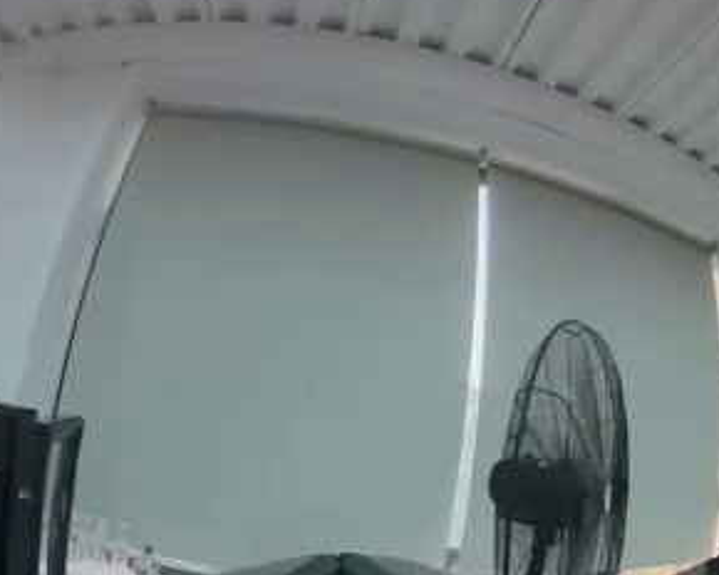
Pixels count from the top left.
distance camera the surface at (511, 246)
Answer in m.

2.017 metres.

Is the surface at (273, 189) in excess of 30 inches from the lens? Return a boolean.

True

